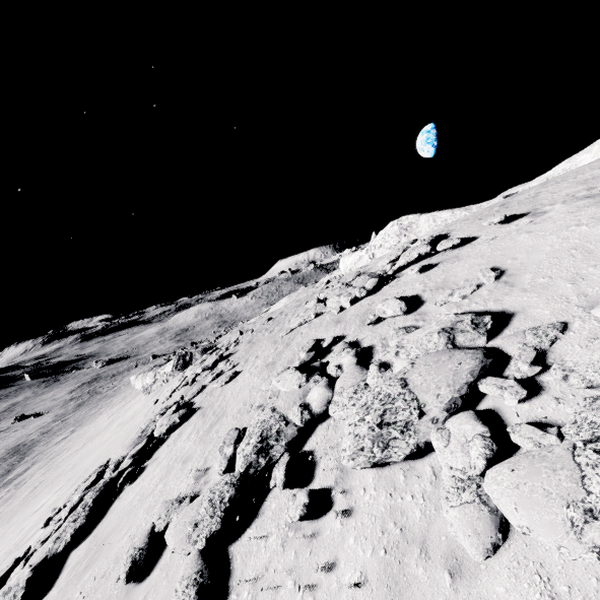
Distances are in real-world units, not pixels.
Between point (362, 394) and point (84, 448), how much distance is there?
29.9m

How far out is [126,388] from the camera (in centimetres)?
5105

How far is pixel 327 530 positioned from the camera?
5.15m

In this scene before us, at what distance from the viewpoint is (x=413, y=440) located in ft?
16.7

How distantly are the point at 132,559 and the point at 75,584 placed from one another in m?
2.46

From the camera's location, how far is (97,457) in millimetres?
19725

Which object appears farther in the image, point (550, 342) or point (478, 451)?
point (550, 342)

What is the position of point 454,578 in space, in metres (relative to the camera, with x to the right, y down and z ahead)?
(1.73, 3.12, 3.70)

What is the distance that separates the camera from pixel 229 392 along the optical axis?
1257 cm

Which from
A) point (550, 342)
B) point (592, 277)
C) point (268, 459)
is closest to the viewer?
point (550, 342)

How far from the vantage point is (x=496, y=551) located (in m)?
3.66

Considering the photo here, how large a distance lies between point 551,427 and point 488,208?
12.8 metres

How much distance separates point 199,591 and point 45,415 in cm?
6593

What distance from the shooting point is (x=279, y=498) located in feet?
20.9

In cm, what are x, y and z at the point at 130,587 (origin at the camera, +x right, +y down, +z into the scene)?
(-344, 584, 674)

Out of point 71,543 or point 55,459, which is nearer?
point 71,543

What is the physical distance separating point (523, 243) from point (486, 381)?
4.88 meters

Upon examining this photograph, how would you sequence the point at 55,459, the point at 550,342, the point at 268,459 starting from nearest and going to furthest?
the point at 550,342, the point at 268,459, the point at 55,459

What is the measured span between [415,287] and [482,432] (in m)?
5.95

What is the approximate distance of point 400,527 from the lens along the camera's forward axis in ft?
14.7

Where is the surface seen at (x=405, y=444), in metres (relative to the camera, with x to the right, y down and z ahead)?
(1.66, 2.26, 5.13)

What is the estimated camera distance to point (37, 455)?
34.1 m

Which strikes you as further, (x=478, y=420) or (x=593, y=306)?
(x=593, y=306)
